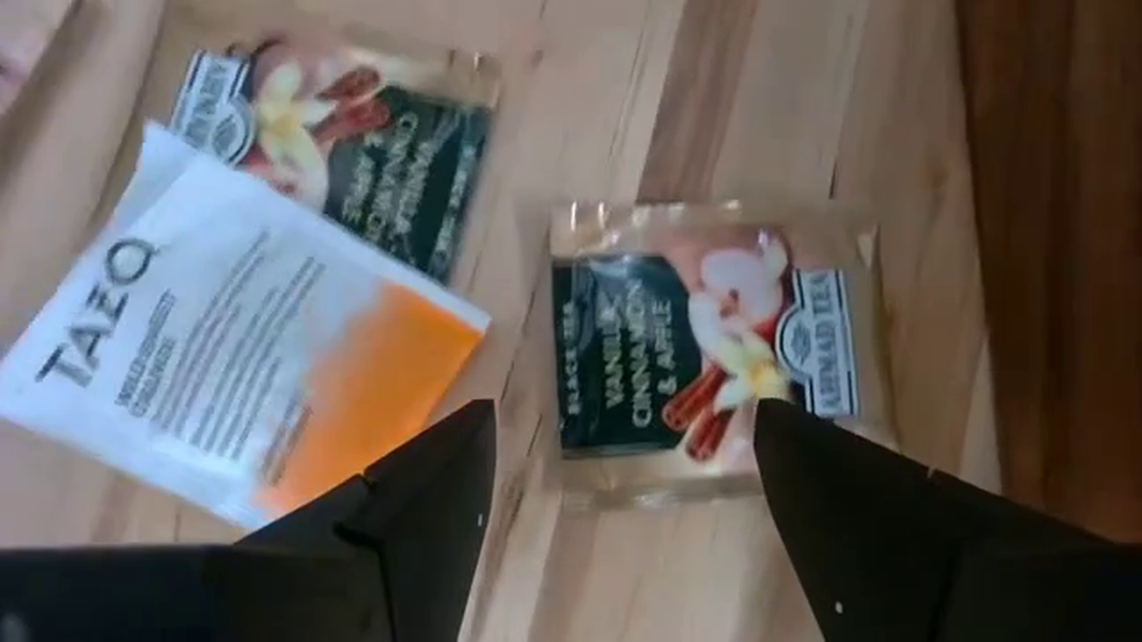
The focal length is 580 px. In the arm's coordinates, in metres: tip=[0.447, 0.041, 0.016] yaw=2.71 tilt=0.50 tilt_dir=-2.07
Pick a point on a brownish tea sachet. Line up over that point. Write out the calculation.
Brownish tea sachet: at (716, 309)
Going straight down, the gripper lands at: (628, 416)
Error right in the picture ≈ 0.020 m
Error up in the picture ≈ 0.024 m
Picture right, in the arm's axes = (cos(yaw), sin(yaw)) = (cos(2.71), sin(2.71)) = (-0.908, 0.418)
Picture up, in the arm's axes = (-sin(yaw), cos(yaw)) = (-0.418, -0.908)
Move = error right × picture right + error up × picture up = 0.020 × (-0.908, 0.418) + 0.024 × (-0.418, -0.908) = (-0.028, -0.013) m
New position = tip + move = (0.447, 0.041) + (-0.028, -0.013) = (0.419, 0.028) m
Distance to move = √((-0.028)² + (-0.013)²) = 0.031 m
Lined up before moving (within 0.02 m)? 0.031 ≥ 0.02, so no
